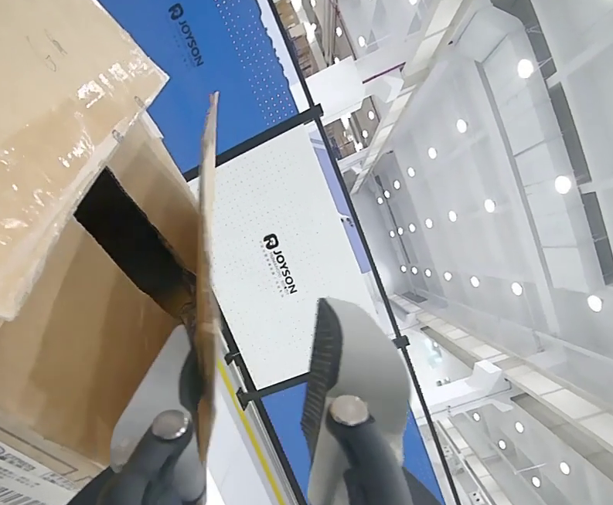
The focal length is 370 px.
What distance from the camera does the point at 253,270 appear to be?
2.46 m

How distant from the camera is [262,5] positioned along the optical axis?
2.38 metres

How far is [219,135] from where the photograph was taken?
7.971 feet

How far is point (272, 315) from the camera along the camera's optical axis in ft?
8.10

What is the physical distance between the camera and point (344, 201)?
2413 mm

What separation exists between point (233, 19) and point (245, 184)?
0.98 metres

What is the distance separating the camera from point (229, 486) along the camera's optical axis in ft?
5.55

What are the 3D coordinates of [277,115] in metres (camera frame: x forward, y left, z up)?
(2.397, 0.194, 0.808)

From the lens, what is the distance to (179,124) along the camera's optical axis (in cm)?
245.2

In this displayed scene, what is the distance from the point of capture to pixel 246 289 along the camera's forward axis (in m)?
2.47

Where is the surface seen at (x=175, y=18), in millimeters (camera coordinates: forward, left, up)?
(2407, 811, 1427)

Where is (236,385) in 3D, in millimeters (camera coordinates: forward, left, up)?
(2399, 488, -929)

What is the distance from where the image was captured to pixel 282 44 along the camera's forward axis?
7.810 feet
